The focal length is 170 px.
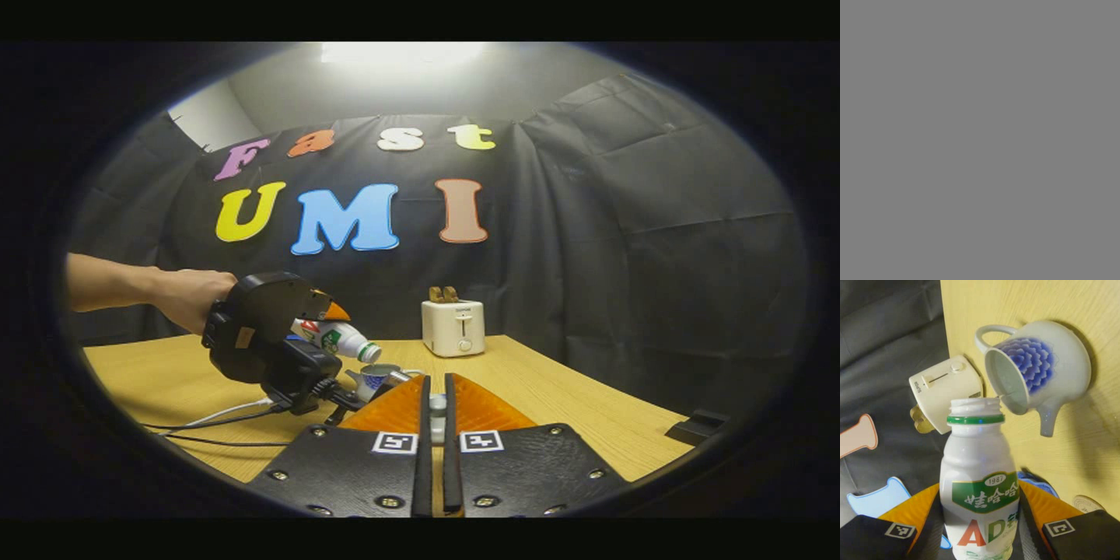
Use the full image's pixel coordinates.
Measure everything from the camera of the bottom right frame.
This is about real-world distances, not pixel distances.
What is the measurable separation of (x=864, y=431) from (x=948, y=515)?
0.72 metres

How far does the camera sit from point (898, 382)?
0.72 m

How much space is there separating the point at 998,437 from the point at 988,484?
0.03 meters

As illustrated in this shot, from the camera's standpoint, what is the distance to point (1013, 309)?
16.1 cm

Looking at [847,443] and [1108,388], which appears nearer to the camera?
[1108,388]

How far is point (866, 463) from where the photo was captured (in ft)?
1.89

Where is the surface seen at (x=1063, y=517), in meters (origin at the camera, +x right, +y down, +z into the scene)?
(0.048, 0.065, 0.073)

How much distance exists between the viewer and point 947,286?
0.28 metres

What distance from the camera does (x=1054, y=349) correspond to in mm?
103

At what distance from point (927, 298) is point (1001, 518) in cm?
80.6

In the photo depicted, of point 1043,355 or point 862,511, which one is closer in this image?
point 1043,355

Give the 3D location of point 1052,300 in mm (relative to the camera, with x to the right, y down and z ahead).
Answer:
(66, -121, 104)

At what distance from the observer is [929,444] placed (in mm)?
646

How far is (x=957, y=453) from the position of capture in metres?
0.10

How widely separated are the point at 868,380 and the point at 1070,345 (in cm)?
86.5

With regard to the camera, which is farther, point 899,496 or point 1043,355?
point 899,496

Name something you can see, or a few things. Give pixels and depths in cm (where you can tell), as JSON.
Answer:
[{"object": "open teapot", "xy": [1040, 362], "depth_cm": 10.3}, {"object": "toaster", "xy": [945, 390], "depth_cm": 39.2}, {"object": "water bottle", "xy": [979, 487]}, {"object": "coaster", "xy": [1087, 503], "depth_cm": 21.3}]

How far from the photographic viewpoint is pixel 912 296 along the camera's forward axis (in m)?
0.46
